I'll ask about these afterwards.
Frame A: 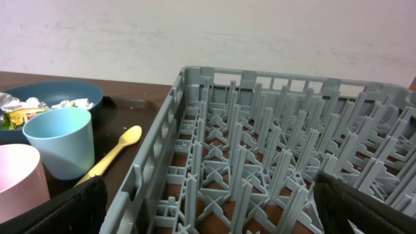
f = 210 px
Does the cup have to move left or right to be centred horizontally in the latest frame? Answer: right
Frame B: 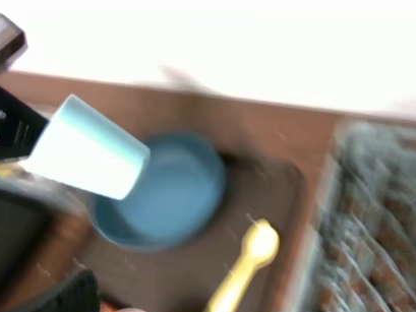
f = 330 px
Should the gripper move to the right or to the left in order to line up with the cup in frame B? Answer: left
